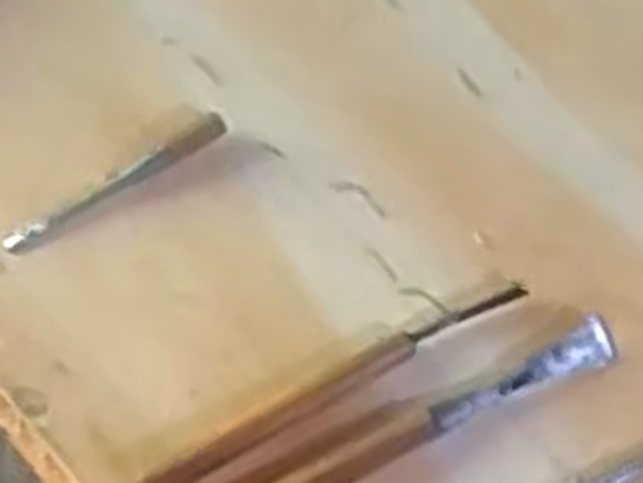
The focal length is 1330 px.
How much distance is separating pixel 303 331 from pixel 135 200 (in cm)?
12.0

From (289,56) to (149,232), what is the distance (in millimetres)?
138

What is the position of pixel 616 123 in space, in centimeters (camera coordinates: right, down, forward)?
(16.8, -6.7, 76.8)

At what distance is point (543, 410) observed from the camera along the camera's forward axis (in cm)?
71.2

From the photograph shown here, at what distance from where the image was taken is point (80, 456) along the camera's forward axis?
0.708 meters

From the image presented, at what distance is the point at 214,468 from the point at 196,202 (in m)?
0.147

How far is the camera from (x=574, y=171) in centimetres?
76.3

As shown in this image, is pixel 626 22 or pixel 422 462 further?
pixel 626 22

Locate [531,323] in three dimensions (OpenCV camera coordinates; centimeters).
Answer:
(11.5, 4.5, 73.0)

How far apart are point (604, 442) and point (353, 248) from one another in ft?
0.560

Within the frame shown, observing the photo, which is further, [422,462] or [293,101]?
[293,101]

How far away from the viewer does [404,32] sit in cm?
79.1

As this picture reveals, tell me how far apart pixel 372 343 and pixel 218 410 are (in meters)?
0.091

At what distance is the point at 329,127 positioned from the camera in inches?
30.30

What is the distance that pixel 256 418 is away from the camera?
2.336 ft

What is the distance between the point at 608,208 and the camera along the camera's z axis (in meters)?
0.755

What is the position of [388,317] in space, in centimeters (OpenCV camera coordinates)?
(3.7, 4.2, 73.0)

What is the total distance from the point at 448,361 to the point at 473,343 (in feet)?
0.057

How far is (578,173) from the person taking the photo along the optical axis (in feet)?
2.500

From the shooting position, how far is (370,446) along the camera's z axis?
0.705 m
